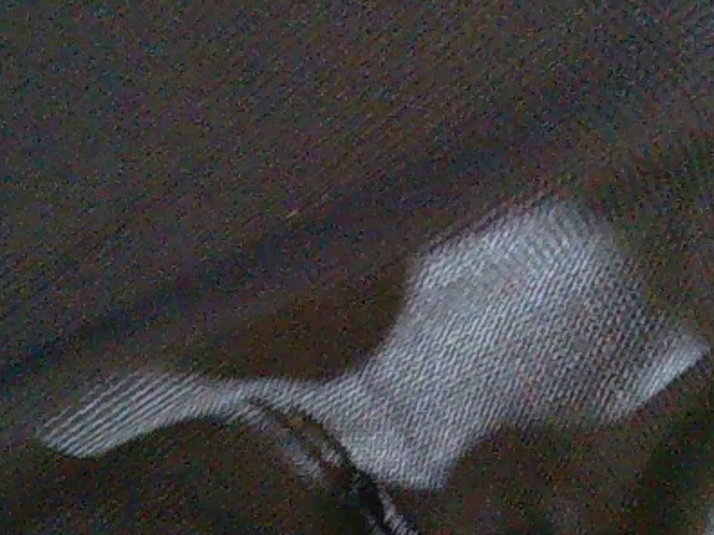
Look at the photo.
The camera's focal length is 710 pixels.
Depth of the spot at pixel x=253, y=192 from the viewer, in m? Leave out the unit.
0.097
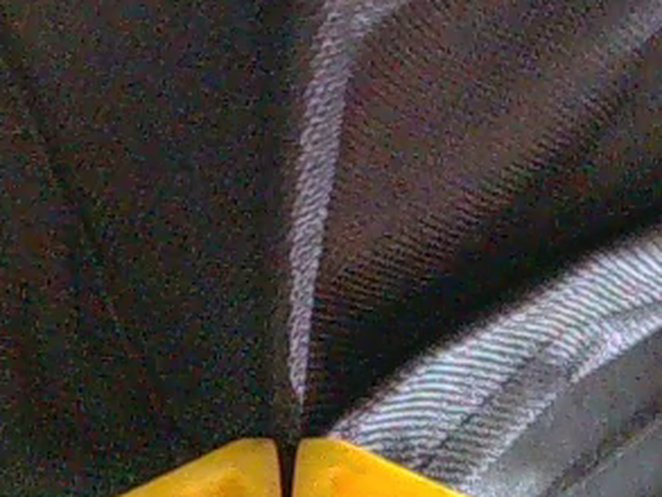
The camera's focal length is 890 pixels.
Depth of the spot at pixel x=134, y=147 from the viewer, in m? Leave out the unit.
0.101
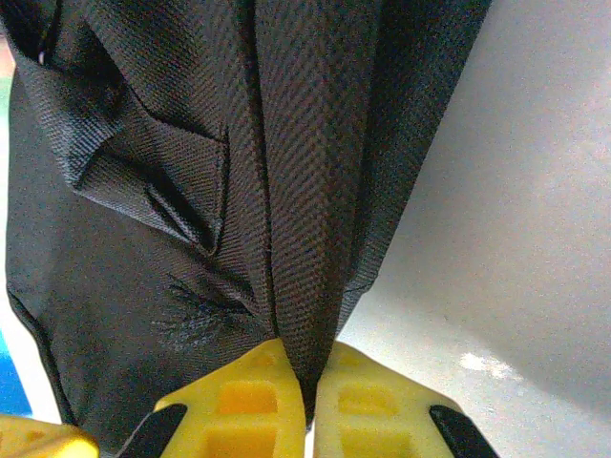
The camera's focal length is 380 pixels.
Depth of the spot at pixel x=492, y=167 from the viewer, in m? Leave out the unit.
0.076
